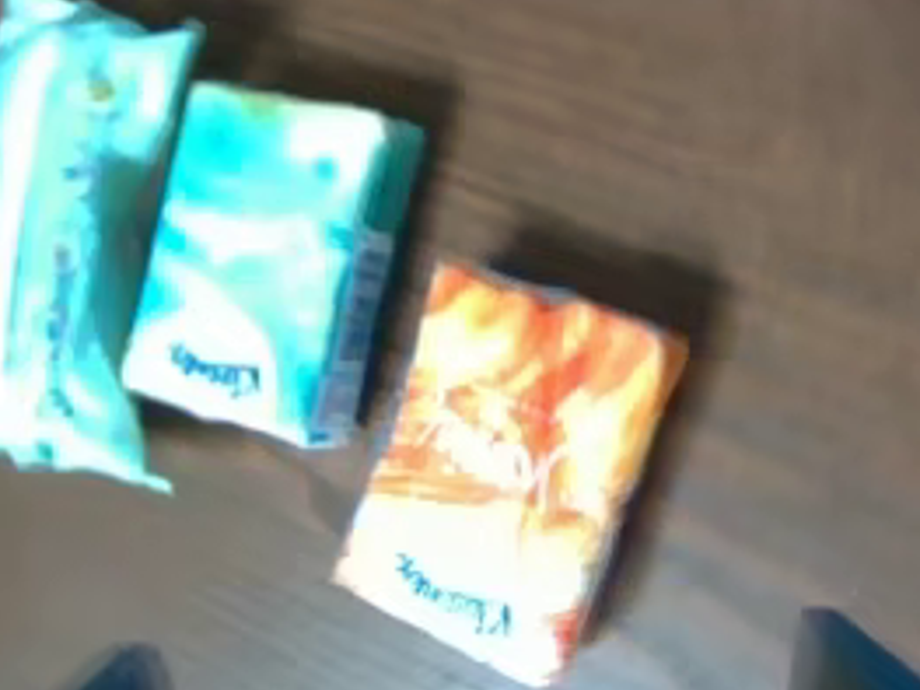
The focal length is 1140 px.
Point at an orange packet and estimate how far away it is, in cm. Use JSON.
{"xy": [540, 387], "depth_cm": 22.1}
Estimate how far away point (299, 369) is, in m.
0.24
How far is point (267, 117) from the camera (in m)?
0.25
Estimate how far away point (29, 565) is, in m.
0.30
